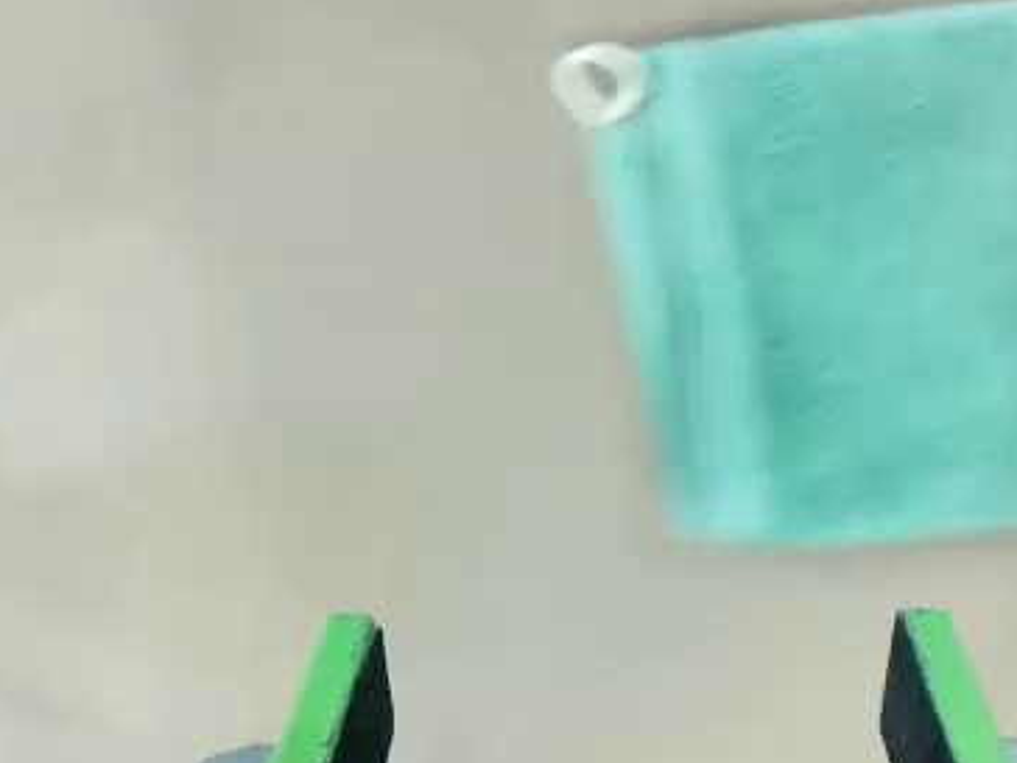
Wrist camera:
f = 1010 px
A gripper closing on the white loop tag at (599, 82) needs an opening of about 3.5 cm.
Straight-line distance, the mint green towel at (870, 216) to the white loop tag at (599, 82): 11.2 cm.
